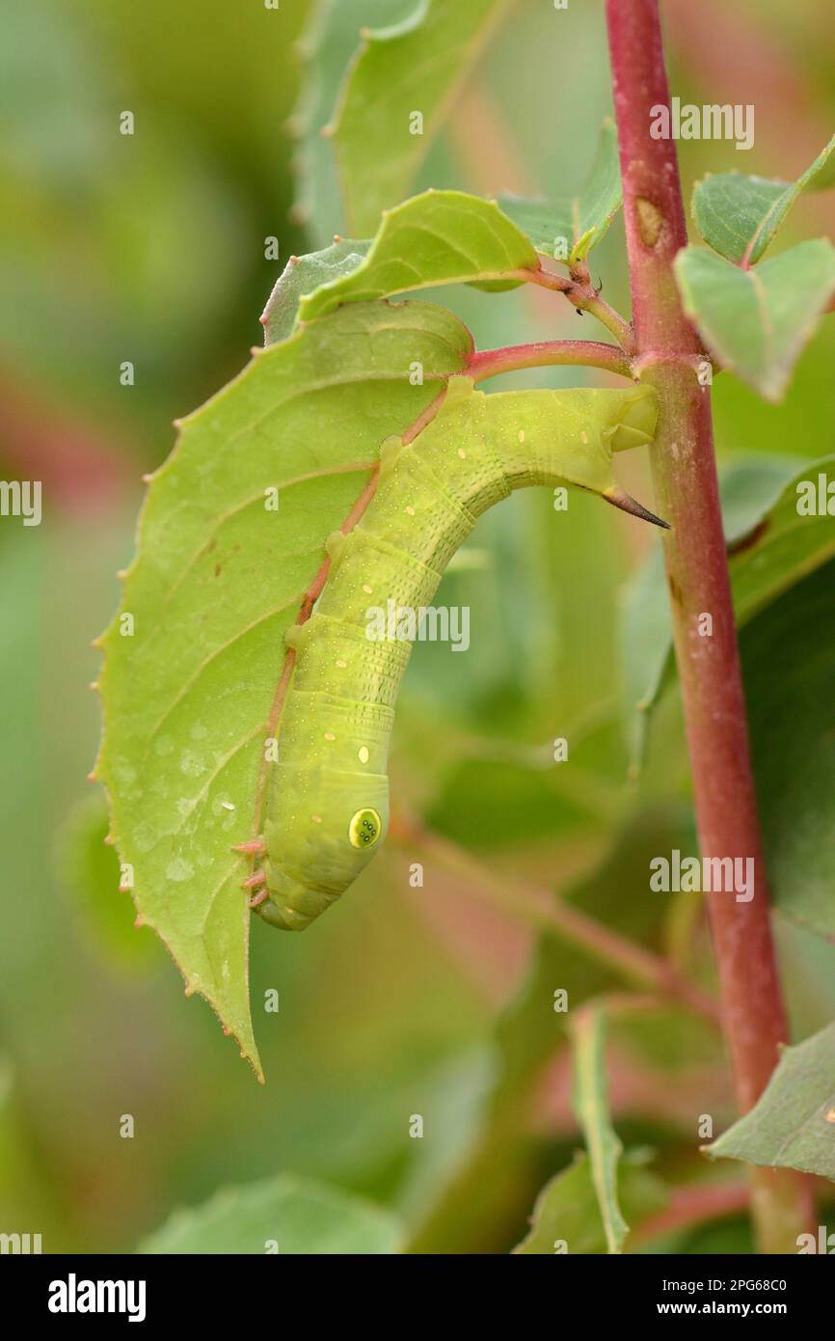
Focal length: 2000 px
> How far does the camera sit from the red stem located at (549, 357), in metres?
0.189 meters
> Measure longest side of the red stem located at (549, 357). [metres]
0.015 meters
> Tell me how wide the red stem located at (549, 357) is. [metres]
0.002 meters
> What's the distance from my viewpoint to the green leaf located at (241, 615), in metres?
0.188 meters
